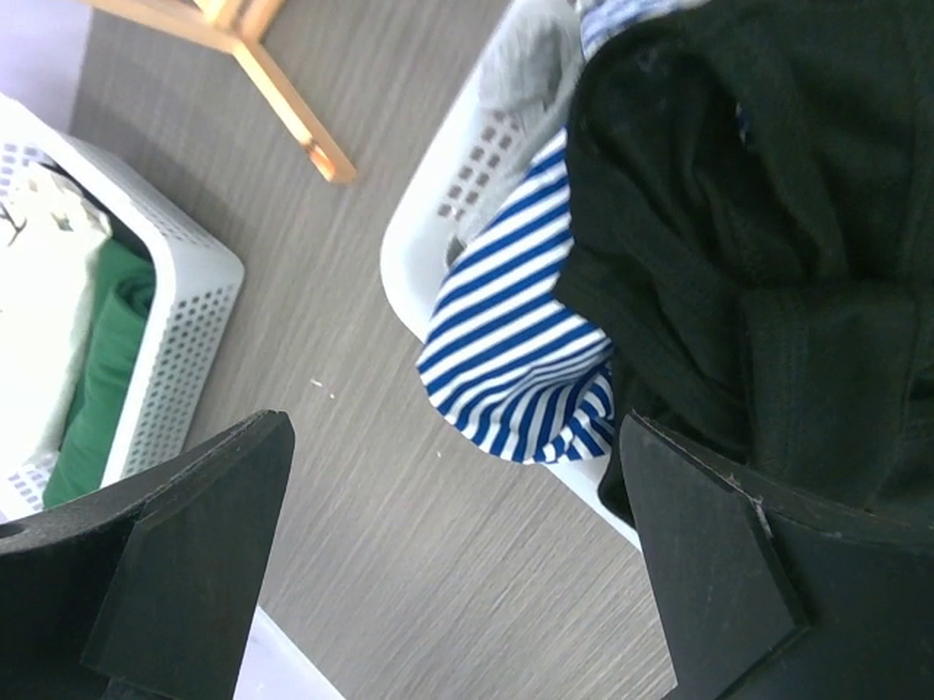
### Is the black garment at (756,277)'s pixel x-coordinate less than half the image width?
no

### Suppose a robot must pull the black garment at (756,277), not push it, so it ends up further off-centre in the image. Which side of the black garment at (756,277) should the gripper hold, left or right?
right

